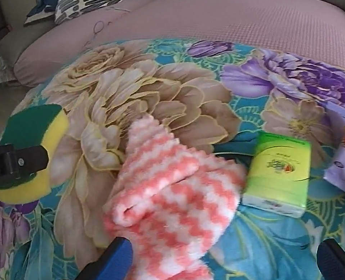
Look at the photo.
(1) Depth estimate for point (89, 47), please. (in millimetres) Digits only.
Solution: 578
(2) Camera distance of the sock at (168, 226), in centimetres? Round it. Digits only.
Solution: 14
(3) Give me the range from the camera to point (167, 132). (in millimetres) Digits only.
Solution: 216
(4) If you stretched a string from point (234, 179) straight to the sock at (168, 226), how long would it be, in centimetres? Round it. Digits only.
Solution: 6
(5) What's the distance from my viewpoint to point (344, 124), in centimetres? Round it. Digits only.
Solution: 15
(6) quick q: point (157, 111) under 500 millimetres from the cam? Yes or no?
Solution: yes
